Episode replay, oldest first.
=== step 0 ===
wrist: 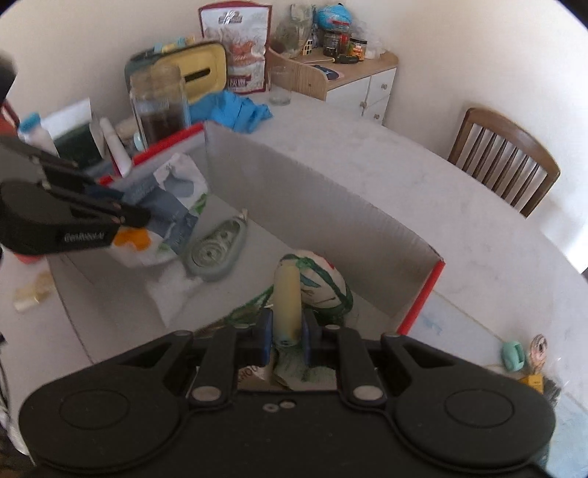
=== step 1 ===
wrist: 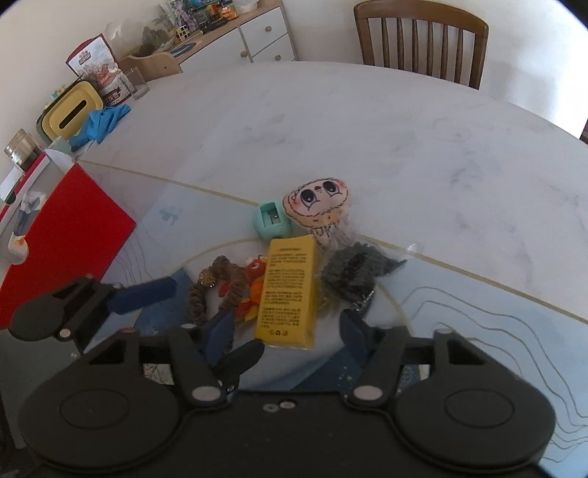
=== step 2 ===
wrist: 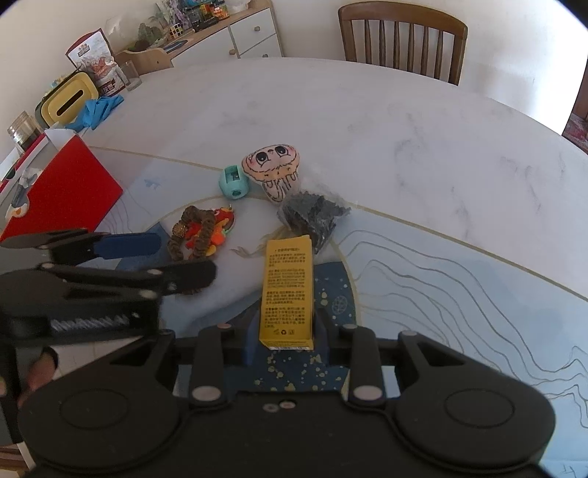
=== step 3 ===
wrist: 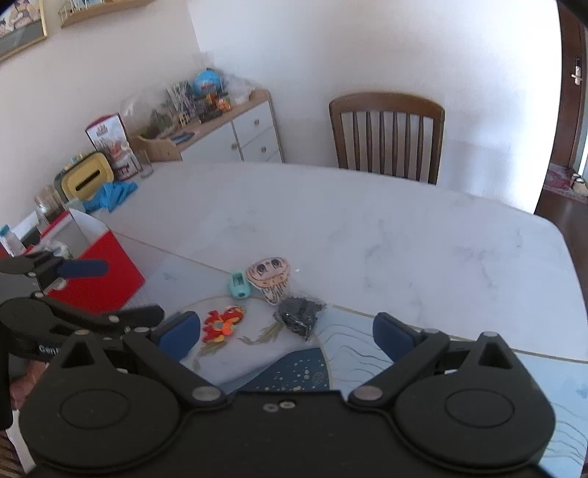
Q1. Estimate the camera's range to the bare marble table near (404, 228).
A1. 0.371 m

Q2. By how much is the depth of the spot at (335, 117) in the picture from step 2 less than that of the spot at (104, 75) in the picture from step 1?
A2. 0.201 m

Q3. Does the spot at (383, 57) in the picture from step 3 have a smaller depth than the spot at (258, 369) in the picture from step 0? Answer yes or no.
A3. No

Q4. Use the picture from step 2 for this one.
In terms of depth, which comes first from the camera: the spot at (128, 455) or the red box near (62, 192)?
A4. The spot at (128, 455)

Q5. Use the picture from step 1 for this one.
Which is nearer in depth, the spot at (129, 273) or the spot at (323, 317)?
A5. The spot at (323, 317)

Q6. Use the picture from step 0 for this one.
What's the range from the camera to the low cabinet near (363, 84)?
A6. 0.710 m

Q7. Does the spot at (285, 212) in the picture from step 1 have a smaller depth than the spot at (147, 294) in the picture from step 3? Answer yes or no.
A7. Yes

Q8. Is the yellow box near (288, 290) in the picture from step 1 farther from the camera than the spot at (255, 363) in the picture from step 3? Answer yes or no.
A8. No

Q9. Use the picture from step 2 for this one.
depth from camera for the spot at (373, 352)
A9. 0.076 m

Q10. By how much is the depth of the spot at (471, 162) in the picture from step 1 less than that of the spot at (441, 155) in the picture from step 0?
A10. 0.791 m

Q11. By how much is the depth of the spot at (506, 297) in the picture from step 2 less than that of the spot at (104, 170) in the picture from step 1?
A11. 0.231 m

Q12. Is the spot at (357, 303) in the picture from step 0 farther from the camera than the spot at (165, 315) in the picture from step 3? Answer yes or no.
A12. No

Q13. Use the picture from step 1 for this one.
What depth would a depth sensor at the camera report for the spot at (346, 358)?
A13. 0.168 m

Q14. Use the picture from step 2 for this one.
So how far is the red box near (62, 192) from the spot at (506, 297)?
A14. 0.449 m

